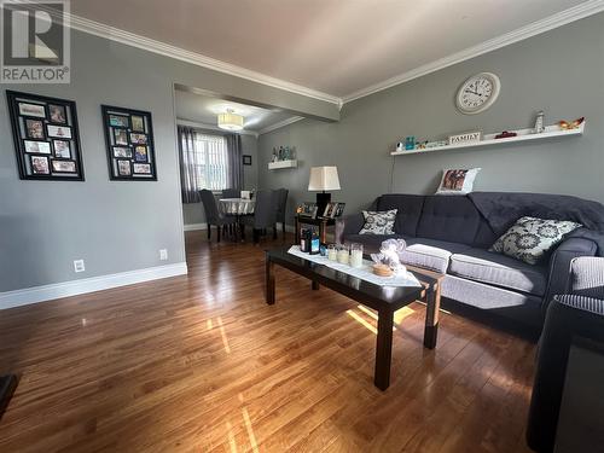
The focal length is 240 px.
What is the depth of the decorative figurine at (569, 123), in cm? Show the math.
Edges: (557, 125), (585, 120)
Real size ≈ 22.5 cm
Apparent size = sqrt((585 - 557)^2 + (125 - 120)^2) = 28 px
Distance from the camera = focal length * real size / apparent size = 240 * 22.5 / 28 = 192.9 cm
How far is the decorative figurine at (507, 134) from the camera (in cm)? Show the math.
Edges: (494, 136), (517, 133)
Real size ≈ 21.0 cm
Apparent size = sqrt((517 - 494)^2 + (136 - 133)^2) = 23 px
Distance from the camera = focal length * real size / apparent size = 240 * 21.0 / 23 = 219.1 cm
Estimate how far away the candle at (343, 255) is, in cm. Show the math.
Edges: (343, 246), (343, 264)
Real size ≈ 12.4 cm
Apparent size = 264 - 246 = 18 px
Distance from the camera = focal length * real size / apparent size = 240 * 12.4 / 18 = 165.3 cm
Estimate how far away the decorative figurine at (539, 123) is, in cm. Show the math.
Edges: (539, 110), (539, 133)
Real size ≈ 19.6 cm
Apparent size = 133 - 110 = 23 px
Distance from the camera = focal length * real size / apparent size = 240 * 19.6 / 23 = 204.5 cm
